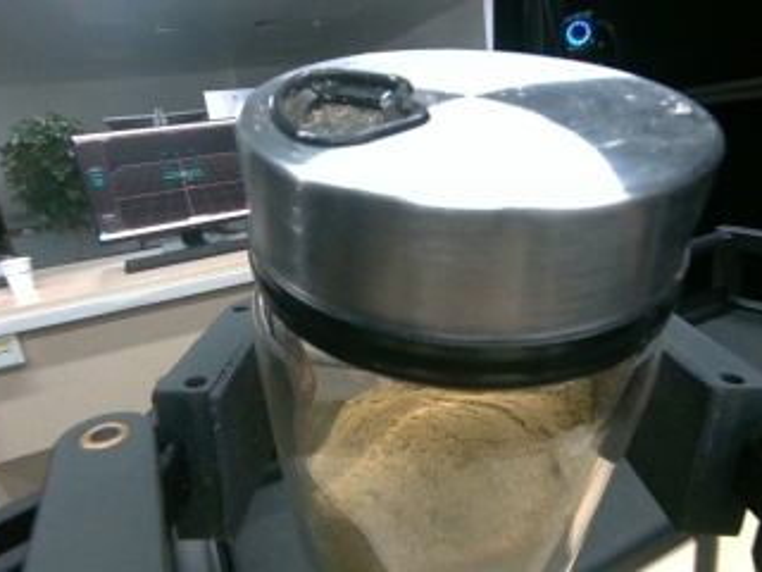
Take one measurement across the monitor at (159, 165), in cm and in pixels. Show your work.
Physical span ≈ 30.4 cm
Endpoints: (155, 127), (166, 233)
Span in the image = sqrt((166 - 155)^2 + (233 - 127)^2) = 107 px
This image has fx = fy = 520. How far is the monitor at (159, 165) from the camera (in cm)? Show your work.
Depth = focal length * physical span / span in the image = 520 * 30.4 / 107 = 147.7 cm
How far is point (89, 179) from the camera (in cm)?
141.0
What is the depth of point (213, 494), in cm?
7.5
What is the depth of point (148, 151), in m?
1.468
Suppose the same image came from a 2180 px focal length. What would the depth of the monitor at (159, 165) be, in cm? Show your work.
Depth = focal length * physical span / span in the image = 2180 * 30.4 / 107 = 619.4 cm
